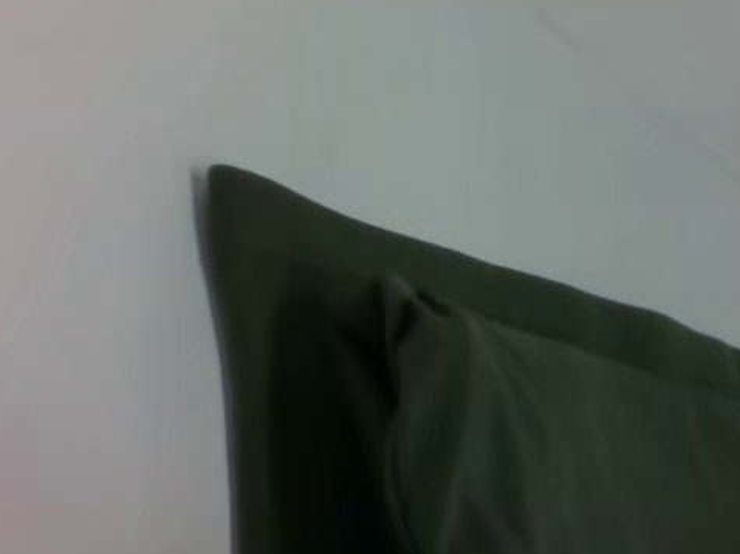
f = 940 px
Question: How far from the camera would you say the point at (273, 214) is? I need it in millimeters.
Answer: 239 millimeters

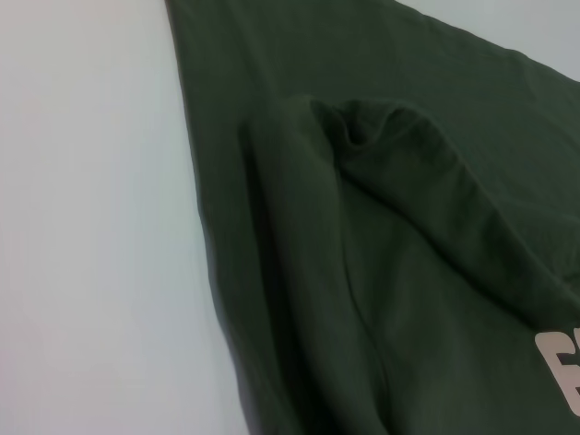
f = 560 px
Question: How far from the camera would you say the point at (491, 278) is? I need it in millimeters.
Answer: 310 millimeters

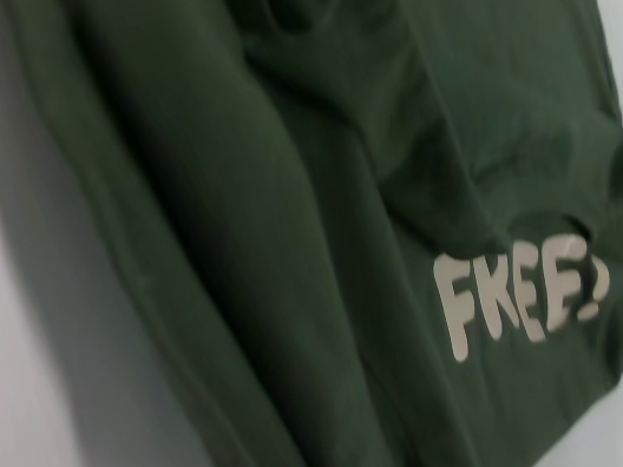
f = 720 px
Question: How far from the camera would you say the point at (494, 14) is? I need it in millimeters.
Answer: 387 millimeters

